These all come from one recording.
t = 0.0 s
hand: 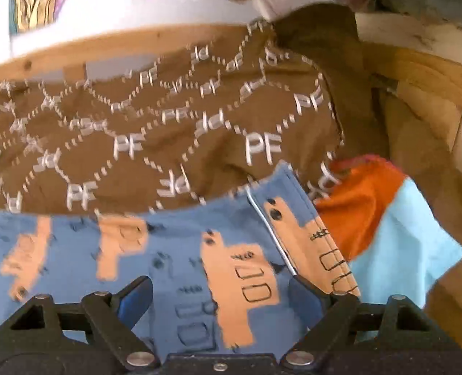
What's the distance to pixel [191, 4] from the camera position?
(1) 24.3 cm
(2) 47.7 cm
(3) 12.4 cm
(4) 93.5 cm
2
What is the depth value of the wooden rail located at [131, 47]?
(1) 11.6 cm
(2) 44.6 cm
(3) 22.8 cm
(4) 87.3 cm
2
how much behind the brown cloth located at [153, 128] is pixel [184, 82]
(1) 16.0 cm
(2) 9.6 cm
2
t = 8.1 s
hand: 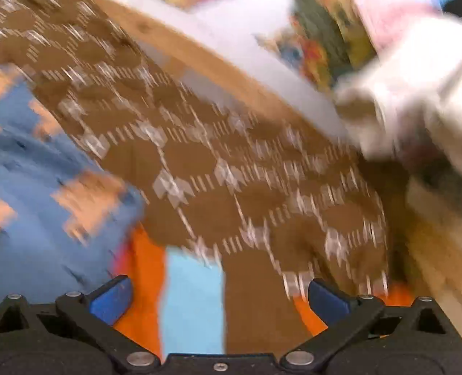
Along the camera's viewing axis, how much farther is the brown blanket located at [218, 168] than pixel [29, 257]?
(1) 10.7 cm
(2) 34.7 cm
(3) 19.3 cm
3
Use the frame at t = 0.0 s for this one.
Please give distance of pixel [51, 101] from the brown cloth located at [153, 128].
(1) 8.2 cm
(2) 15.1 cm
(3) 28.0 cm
3
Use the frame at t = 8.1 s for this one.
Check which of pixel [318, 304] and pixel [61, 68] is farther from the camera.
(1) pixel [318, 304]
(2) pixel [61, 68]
2
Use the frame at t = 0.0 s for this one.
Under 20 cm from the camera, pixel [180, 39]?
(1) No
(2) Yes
1
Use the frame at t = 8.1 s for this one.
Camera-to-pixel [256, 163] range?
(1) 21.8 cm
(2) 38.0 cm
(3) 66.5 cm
2
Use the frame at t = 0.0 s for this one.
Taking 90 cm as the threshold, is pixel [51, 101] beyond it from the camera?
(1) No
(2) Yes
1
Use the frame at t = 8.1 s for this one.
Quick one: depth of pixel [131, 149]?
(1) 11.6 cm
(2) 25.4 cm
2
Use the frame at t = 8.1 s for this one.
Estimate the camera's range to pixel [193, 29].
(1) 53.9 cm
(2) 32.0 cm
1
